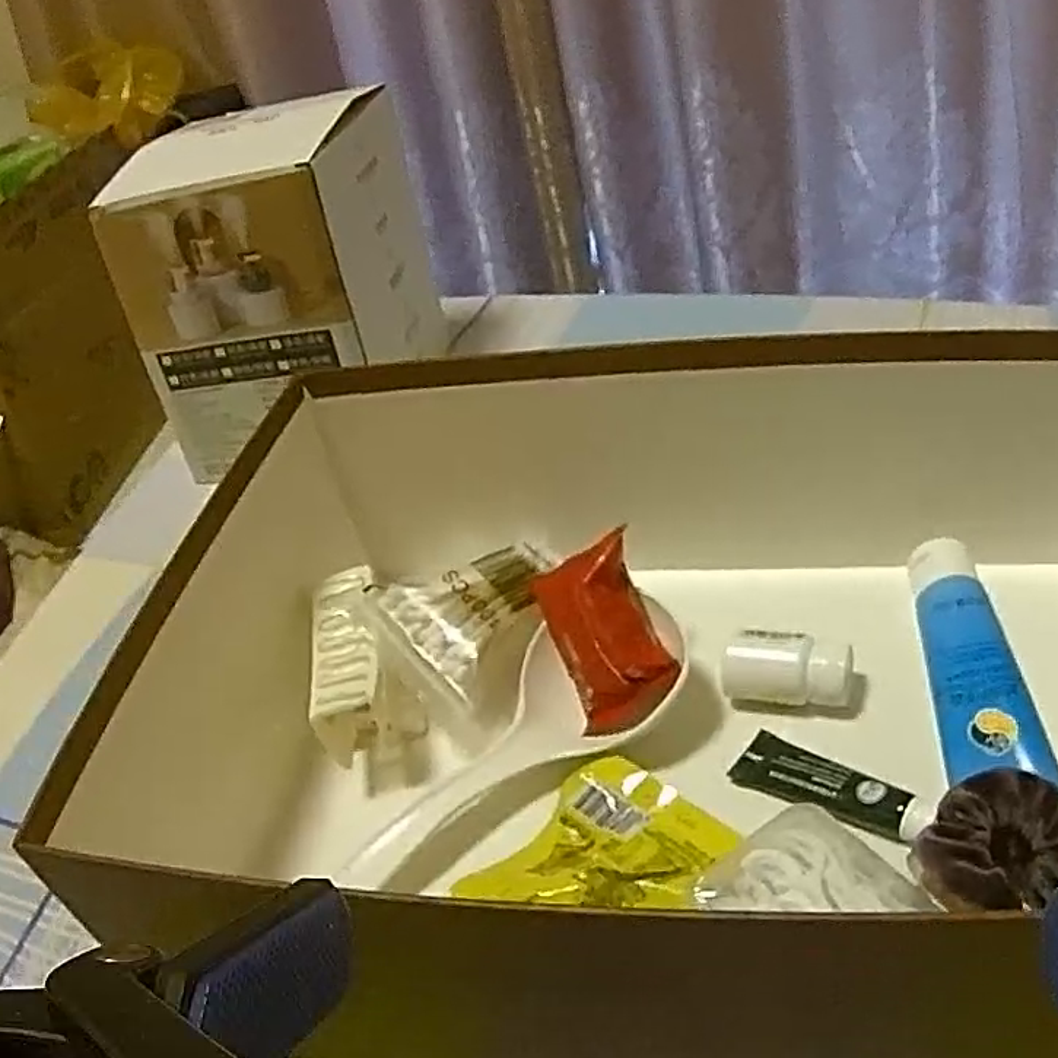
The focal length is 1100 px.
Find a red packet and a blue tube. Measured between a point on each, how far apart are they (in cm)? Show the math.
Red packet: pixel (606, 628), depth ≈ 41.1 cm
Blue tube: pixel (972, 672), depth ≈ 40.0 cm
Gap across the image ≈ 13.8 cm
Depth gap = 41.1 - 40.0 = 1.1 cm
Total distance = √(gap across the image² + depth gap²) = √(13.8² + 1.1²) = 13.8 cm
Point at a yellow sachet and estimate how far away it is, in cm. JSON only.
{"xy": [609, 850], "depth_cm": 37.3}
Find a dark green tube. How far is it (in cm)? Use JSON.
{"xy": [815, 778], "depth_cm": 38.6}
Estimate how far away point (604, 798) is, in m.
0.39
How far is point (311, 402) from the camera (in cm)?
44.3
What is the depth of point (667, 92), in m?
1.41
